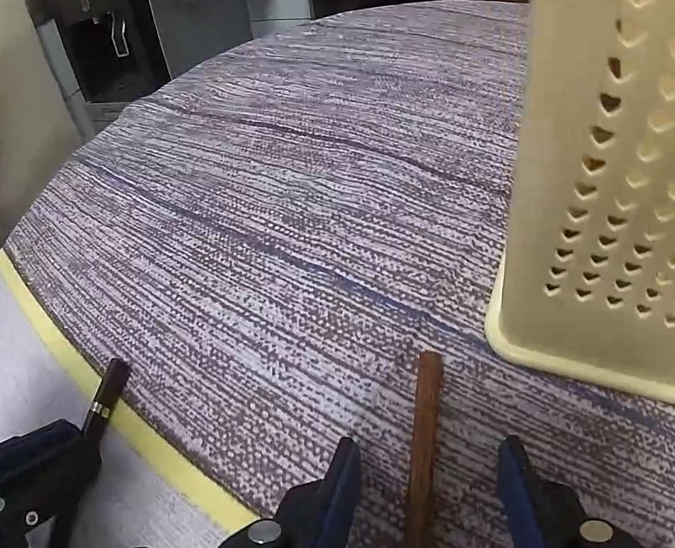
Is the brown chopstick at x=420, y=484 nearer than 170mm to the camera or not? Reply YES or NO. -> YES.
Estimate depth: the surface at x=462, y=519. Tell me briefly. -> Somewhere near 104mm.
camera to the surface at x=613, y=94 longer than camera to the tabletop at x=258, y=219? Reply YES or NO. -> NO.
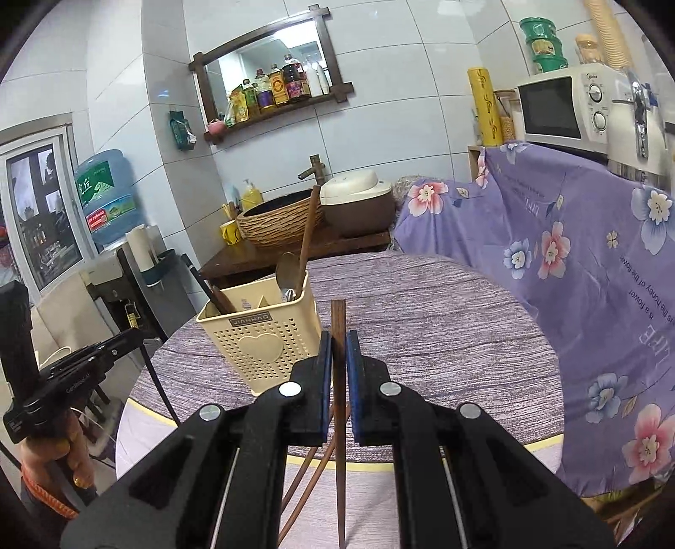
Is the surface at x=526, y=259 nearer than 1000mm to the camera or not? Reply YES or NO. -> YES.
Estimate depth: the brown wooden chopstick at x=338, y=321. Tell me briefly. -> Somewhere near 128mm.
camera to the surface at x=307, y=331 longer than camera to the surface at x=175, y=411? Reply YES or NO. -> NO.
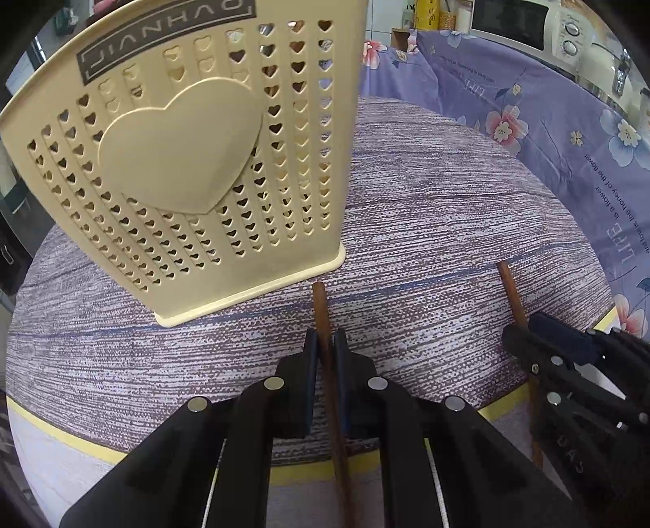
Is the round table at x=427, y=228 nearer than 300mm to the camera or not? Reply YES or NO. -> YES.
Estimate depth: the surface at x=493, y=205. Tell me briefly. -> Somewhere near 191mm.
camera to the surface at x=369, y=81 longer than camera to the cream plastic utensil holder at x=183, y=163? Reply YES or NO. -> YES.
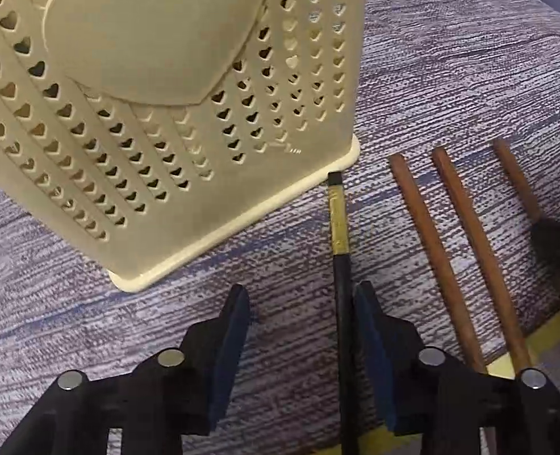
Is the black chopstick at x=341, y=293 nearer than 93mm to the camera or not? Reply YES or NO. -> NO.
Estimate depth: the surface at x=38, y=231. Tell me briefly. -> Somewhere near 169mm.
camera to the holder at x=142, y=49 longer than camera to the surface at x=458, y=193? Reply YES or NO. -> NO.
